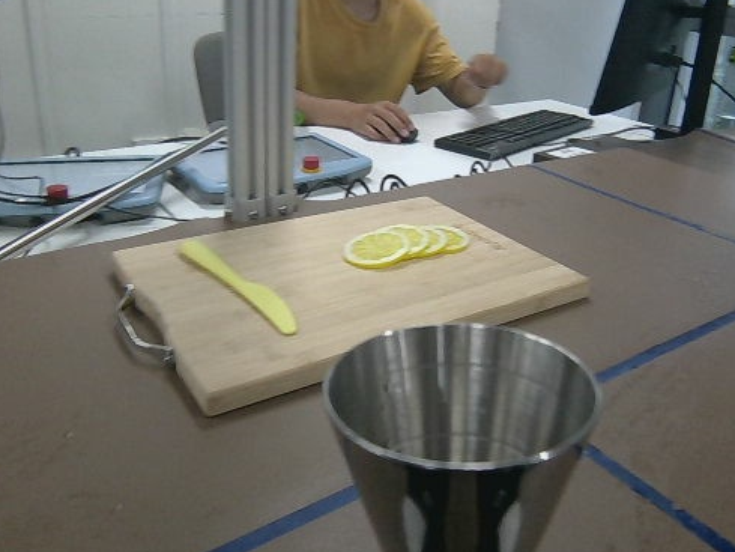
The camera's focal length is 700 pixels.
the surface at x=47, y=399 depth value = 44.9 centimeters
distance the surface at x=47, y=399 to the surface at x=146, y=545 = 14.8 centimeters
distance camera to the surface at x=385, y=236 = 63.4 centimeters
range the surface at x=86, y=300 to the surface at x=263, y=513 = 27.6 centimeters
3D distance between the surface at x=337, y=187 and the surface at x=385, y=236 = 45.4 centimeters
distant one of the surface at x=146, y=545, the surface at x=188, y=224 = the surface at x=188, y=224
the surface at x=337, y=187 observed depth = 107.3 centimeters
the surface at x=263, y=513 range from camera = 36.5 centimeters
